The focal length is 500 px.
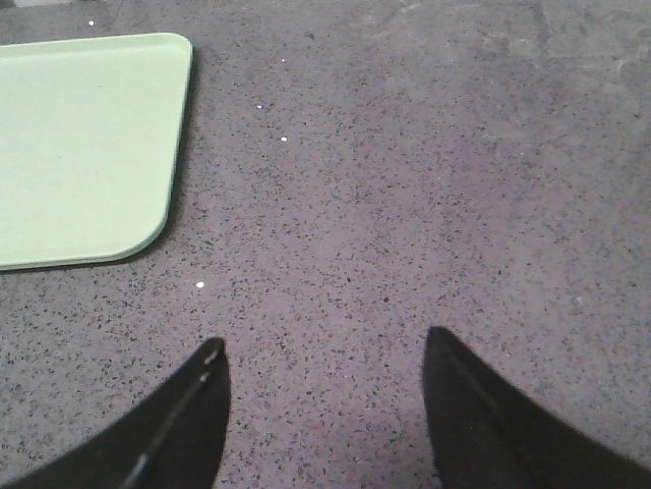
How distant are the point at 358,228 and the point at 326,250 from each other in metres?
0.028

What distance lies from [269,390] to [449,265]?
0.136 m

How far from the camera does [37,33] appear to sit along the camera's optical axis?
0.523m

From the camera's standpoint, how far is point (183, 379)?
0.092 m

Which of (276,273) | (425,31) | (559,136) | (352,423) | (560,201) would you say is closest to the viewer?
(352,423)

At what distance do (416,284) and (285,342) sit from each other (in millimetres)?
89

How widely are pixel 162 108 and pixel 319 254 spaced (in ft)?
0.677

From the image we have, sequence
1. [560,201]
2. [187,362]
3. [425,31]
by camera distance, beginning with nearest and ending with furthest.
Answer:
[187,362]
[560,201]
[425,31]

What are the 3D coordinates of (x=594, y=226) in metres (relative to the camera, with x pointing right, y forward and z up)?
(0.180, 0.334, 0.004)

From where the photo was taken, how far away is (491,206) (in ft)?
1.144

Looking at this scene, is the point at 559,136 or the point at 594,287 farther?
the point at 559,136

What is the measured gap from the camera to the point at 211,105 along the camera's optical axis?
0.434 meters

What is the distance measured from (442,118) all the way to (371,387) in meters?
0.233

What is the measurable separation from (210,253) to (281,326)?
0.247 feet

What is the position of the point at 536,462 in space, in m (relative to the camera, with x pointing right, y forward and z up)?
(0.027, 0.065, -0.029)

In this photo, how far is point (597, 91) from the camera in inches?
16.54

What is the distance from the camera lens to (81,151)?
400 millimetres

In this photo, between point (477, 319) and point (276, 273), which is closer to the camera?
point (477, 319)

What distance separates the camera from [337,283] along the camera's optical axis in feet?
1.036

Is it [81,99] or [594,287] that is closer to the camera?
[594,287]

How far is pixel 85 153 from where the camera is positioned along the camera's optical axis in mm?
398

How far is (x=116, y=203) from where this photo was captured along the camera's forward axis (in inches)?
14.31

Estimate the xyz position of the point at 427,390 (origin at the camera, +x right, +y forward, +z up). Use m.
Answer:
(0.023, 0.110, -0.034)
